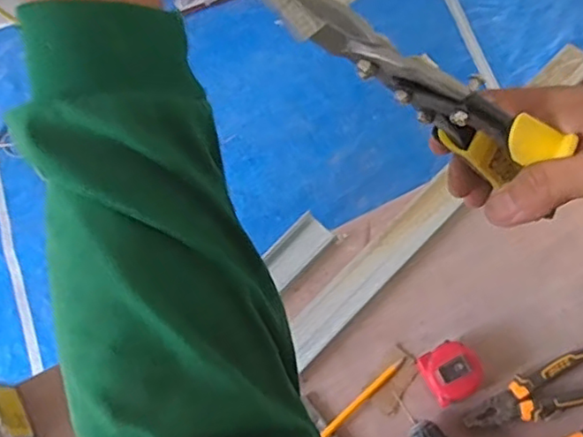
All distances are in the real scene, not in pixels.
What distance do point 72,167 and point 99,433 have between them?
0.11 m

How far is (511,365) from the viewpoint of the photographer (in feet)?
2.29

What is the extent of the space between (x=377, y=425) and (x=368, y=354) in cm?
8.2

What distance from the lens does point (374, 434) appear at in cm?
68.0

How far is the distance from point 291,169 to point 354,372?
0.96 meters

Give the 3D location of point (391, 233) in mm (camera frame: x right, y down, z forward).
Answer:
(126, 19, 747)

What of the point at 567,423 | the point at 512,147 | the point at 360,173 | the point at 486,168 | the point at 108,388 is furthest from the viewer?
the point at 360,173

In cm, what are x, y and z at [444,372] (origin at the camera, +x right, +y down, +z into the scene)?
(16.9, 17.0, 65.5)

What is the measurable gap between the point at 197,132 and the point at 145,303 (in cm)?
8.1

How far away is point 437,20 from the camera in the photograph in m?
1.76

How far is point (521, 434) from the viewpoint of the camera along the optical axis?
0.67 m

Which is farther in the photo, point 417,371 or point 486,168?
point 417,371

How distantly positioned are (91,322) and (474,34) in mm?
1663

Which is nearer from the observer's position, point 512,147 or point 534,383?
point 512,147

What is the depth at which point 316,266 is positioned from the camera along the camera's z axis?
0.76 m

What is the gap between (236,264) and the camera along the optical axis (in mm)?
286

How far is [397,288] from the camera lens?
2.450 feet

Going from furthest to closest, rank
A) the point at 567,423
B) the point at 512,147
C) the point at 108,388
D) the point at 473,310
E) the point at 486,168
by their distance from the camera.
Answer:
the point at 473,310, the point at 567,423, the point at 486,168, the point at 512,147, the point at 108,388

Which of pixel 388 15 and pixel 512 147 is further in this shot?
pixel 388 15

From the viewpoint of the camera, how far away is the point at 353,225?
775 millimetres

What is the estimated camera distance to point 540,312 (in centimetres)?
71.3

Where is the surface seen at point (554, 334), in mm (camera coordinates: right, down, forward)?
(317, 140, 702)
